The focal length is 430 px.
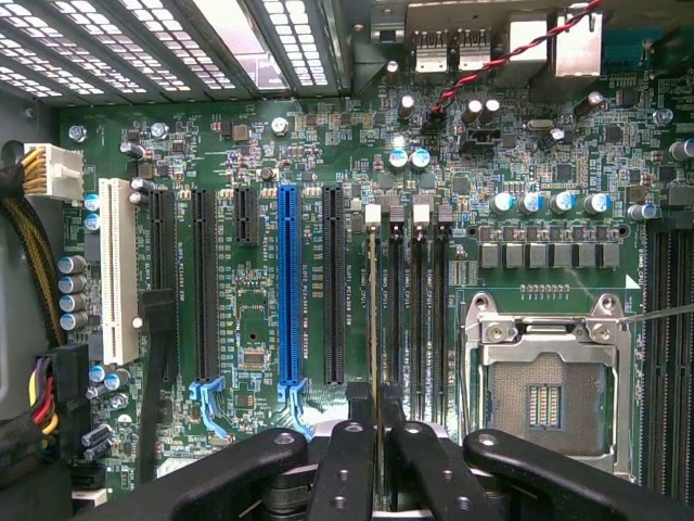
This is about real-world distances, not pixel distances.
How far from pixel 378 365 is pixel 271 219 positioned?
0.280ft

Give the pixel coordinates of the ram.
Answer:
[373, 326]

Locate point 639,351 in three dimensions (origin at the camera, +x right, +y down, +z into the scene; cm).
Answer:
(13.4, 3.9, 19.3)

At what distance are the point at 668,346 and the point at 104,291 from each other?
26.0 cm

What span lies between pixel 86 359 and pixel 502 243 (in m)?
0.209

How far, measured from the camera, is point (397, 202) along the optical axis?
0.196 m

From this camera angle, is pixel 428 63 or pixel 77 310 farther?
pixel 77 310

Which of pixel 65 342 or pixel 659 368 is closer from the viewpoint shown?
pixel 659 368

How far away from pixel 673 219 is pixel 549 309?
6.1 cm

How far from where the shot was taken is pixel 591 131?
0.191m

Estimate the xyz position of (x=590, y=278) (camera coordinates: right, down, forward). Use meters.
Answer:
(0.111, 0.006, 0.193)

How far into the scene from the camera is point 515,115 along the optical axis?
0.636ft

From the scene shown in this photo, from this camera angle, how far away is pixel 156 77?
6.95 inches

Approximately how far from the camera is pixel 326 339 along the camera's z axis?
201mm

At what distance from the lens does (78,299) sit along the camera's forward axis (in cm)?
20.8

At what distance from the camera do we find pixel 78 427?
8.05 inches

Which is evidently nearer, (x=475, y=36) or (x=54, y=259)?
(x=475, y=36)

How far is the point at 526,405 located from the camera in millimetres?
195
